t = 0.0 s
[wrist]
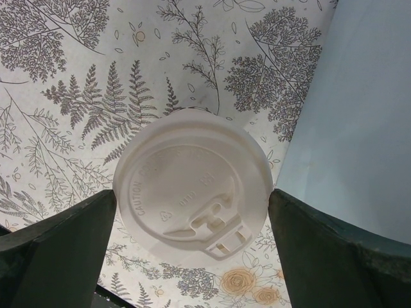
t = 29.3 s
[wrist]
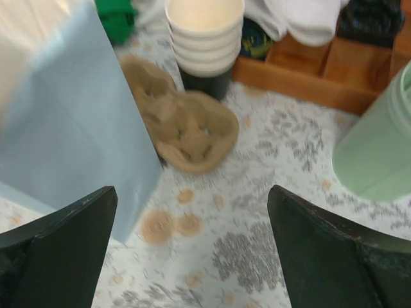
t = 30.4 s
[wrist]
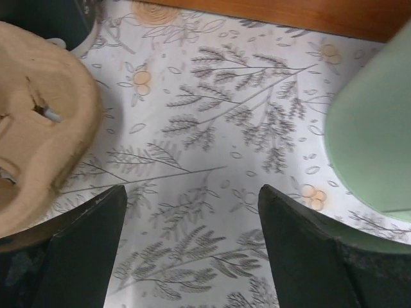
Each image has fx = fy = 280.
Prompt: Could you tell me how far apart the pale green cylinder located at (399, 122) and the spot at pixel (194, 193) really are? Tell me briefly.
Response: Approximately 11.3 cm.

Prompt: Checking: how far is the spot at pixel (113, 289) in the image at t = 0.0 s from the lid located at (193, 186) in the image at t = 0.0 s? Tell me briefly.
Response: Best guess: 24.5 cm.

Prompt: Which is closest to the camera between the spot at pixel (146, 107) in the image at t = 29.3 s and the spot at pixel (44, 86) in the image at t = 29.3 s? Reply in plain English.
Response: The spot at pixel (44, 86) in the image at t = 29.3 s.

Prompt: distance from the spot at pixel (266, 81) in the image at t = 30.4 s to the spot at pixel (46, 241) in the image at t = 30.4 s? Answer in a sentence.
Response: I'd say 17.1 cm.

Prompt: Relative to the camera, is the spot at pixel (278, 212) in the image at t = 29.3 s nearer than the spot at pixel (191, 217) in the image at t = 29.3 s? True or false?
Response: True.

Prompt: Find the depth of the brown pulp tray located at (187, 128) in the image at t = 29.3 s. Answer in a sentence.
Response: The camera is 39.7 cm from the brown pulp tray located at (187, 128) in the image at t = 29.3 s.

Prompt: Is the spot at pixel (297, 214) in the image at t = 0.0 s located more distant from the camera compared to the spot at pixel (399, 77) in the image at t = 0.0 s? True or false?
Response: False.

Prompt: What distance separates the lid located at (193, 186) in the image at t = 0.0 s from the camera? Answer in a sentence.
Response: I'd estimate 14.2 cm.

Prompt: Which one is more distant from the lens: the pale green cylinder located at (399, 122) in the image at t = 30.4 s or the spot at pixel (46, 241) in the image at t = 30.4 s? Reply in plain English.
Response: the pale green cylinder located at (399, 122) in the image at t = 30.4 s

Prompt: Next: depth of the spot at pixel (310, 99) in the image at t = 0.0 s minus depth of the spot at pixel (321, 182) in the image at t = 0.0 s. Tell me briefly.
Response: by 4.9 cm

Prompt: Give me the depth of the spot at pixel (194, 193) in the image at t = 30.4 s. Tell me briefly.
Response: Estimated at 17.6 cm.

